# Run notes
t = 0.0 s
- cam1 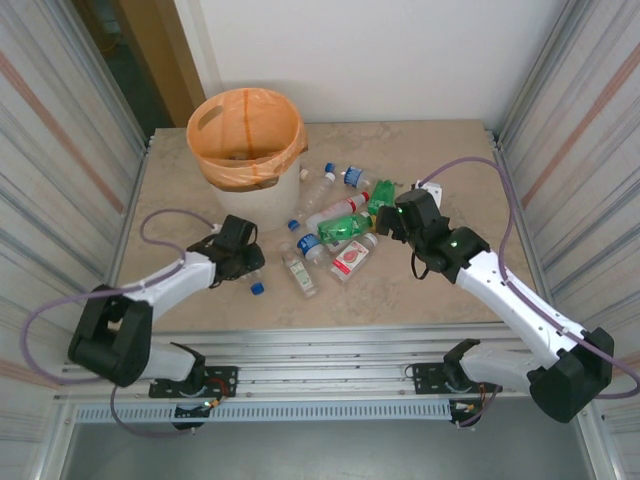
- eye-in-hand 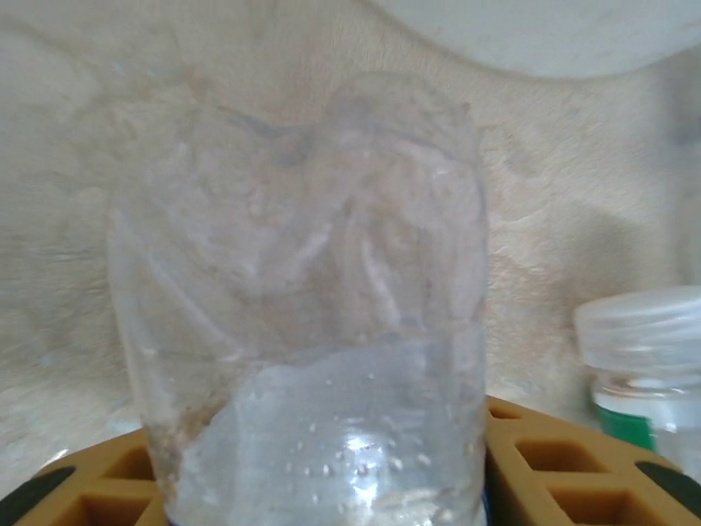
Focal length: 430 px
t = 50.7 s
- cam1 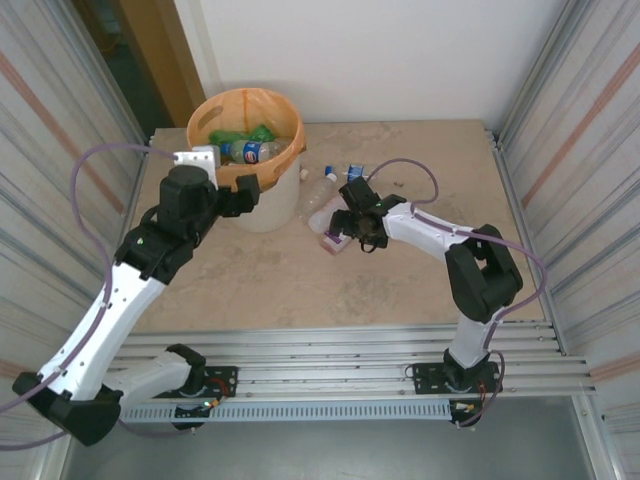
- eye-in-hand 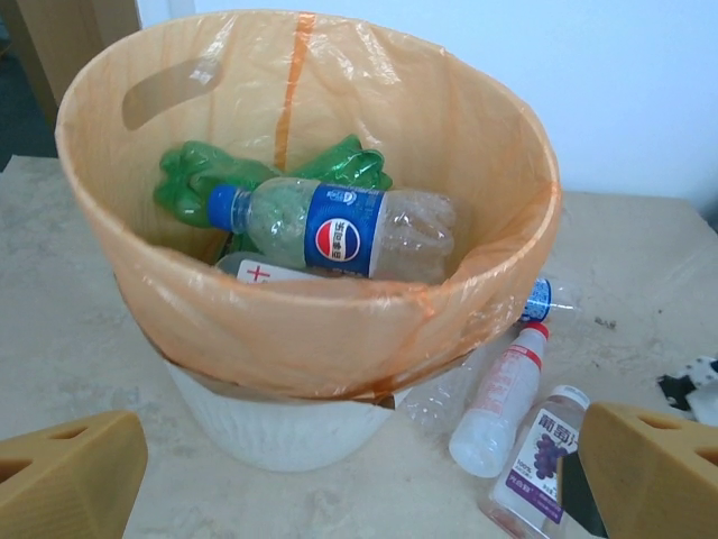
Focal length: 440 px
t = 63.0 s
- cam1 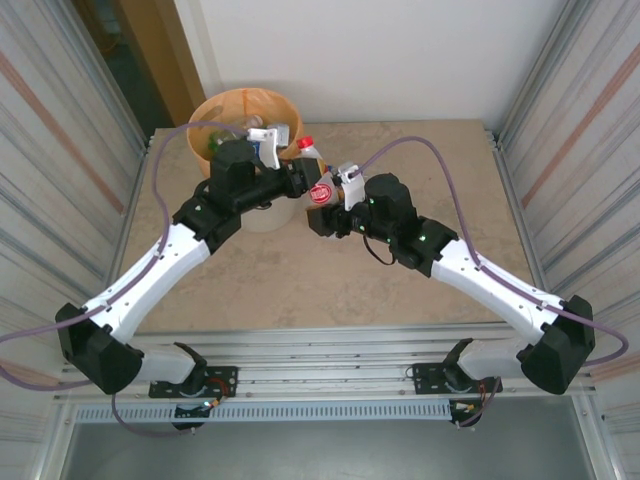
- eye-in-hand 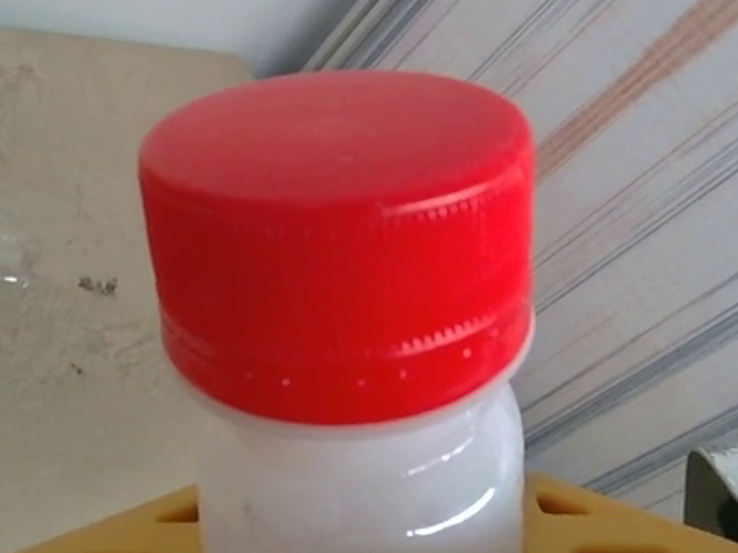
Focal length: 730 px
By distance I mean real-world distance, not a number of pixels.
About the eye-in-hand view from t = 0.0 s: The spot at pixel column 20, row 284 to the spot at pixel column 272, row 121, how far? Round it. roughly 3 inches
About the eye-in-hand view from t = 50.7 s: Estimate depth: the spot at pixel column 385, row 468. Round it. roughly 16 inches
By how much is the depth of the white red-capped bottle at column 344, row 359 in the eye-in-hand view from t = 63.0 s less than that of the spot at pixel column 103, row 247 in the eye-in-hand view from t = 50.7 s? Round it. 5 inches
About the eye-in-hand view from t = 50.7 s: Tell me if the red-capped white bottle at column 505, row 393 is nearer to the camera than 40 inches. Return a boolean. true
